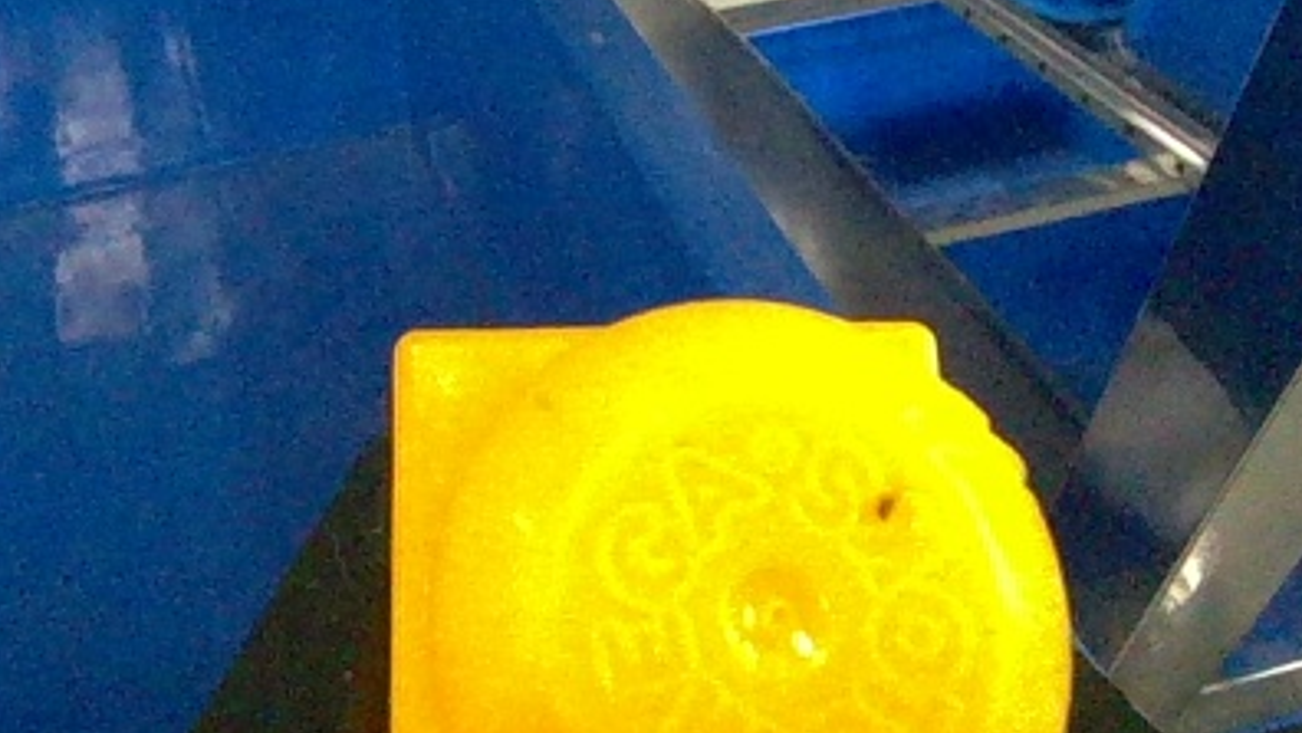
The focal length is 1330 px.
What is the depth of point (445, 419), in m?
0.081
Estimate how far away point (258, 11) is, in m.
0.537
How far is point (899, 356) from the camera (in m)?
0.071
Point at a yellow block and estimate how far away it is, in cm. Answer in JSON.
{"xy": [731, 616], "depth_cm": 5.9}
